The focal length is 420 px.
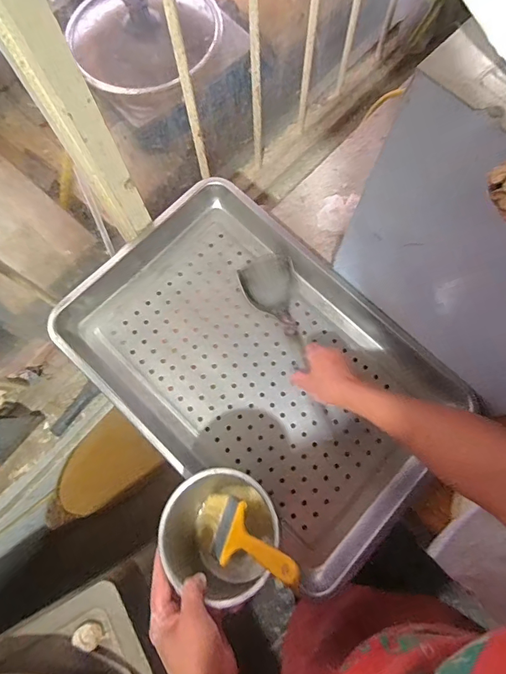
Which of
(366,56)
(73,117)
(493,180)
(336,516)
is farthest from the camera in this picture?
(366,56)

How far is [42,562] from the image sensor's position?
1.254 m

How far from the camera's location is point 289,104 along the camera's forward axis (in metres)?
0.947

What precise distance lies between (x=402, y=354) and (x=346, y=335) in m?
0.095

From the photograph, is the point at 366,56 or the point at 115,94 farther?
the point at 366,56

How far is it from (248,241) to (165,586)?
540 mm

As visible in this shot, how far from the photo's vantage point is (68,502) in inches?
42.70

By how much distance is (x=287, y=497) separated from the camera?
0.648m

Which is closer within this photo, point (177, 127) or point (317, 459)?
point (317, 459)

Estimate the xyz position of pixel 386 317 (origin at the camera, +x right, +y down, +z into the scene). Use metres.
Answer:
(0.213, -0.030, 0.673)

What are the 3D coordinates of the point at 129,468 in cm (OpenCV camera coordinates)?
(-34.9, 37.4, 119.4)

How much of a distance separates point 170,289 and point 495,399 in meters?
0.537

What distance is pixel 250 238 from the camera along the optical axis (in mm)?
756

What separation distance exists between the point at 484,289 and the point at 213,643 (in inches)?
18.84

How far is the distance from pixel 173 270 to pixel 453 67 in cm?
51.5

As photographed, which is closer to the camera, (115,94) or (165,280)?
(165,280)

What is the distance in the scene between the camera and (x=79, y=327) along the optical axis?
70.1cm

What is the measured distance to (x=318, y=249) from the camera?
2.497ft

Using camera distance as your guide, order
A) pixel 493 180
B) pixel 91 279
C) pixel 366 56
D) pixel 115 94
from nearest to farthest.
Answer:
pixel 493 180 → pixel 91 279 → pixel 115 94 → pixel 366 56

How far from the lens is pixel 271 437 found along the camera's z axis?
26.40 inches

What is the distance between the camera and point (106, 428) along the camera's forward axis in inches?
43.18

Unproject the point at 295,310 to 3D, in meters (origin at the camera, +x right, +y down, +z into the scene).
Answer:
(0.072, -0.045, 0.721)

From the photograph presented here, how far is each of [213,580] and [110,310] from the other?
444 millimetres
